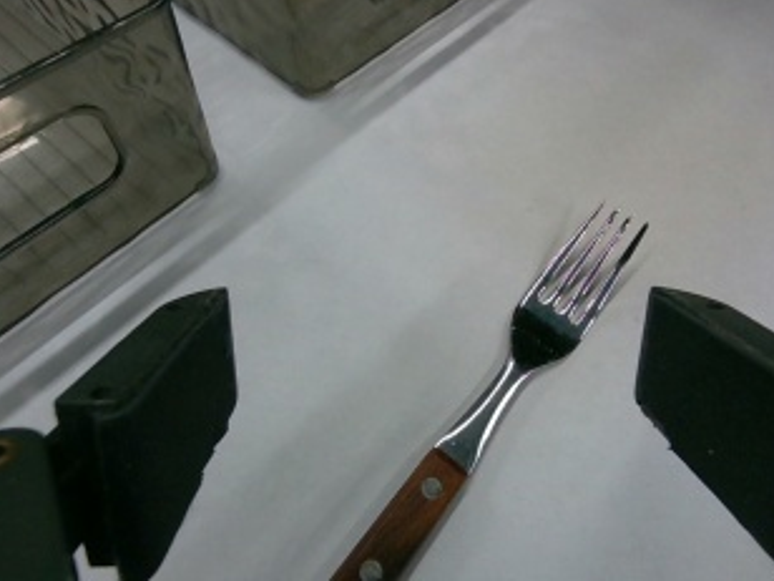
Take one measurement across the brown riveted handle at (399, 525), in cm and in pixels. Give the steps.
True size ≈ 1.3 cm
Endpoints: (383, 513), (423, 543)
Size in pixels = sqrt((423 - 383)^2 + (543 - 513)^2) = 50 px
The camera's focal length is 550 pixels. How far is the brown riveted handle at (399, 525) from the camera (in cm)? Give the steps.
Depth = focal length * true size / size in pixels = 550 * 1.3 / 50 = 14.3 cm
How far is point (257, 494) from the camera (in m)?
0.16
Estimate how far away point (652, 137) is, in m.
0.24
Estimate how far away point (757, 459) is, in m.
0.07
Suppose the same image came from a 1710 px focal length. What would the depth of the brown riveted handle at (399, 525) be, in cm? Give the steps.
Depth = focal length * true size / size in pixels = 1710 * 1.3 / 50 = 44.5 cm
